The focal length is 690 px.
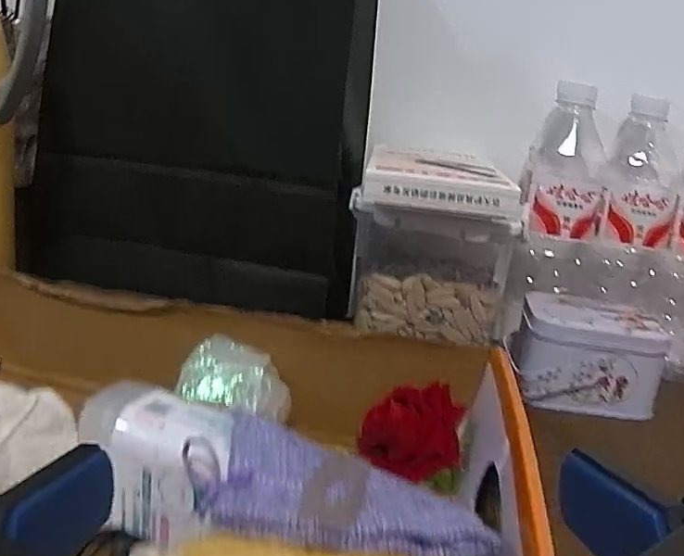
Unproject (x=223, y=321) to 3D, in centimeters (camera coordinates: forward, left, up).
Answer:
(37.3, 6.5, -2.4)

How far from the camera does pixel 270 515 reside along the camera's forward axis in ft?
0.66

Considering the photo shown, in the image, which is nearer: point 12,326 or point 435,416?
point 435,416

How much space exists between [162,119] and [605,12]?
14.49 inches

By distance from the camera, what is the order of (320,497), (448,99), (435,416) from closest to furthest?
(320,497) → (435,416) → (448,99)

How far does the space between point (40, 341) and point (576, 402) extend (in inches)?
14.10

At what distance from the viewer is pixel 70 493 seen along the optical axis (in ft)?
0.35

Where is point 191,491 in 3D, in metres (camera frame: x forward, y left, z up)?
(0.237, 0.054, -0.077)

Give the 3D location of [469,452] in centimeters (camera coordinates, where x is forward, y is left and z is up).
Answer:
(34.3, -6.6, -9.0)

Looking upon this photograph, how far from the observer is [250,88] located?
0.47 meters

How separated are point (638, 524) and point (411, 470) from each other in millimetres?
234

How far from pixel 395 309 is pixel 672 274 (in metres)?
0.23

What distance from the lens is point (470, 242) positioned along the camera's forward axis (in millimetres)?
446

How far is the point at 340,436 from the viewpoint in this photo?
38.4 centimetres

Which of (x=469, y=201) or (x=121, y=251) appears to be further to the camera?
(x=121, y=251)

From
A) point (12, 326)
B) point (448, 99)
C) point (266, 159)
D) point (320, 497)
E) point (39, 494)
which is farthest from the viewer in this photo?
point (448, 99)

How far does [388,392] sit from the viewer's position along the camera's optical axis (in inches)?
14.61

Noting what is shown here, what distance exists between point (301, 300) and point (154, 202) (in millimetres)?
135

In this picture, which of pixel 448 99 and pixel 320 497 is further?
pixel 448 99

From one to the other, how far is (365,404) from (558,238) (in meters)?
0.23

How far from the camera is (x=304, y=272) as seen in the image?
0.49 meters

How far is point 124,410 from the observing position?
255mm

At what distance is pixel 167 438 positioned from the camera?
9.60 inches
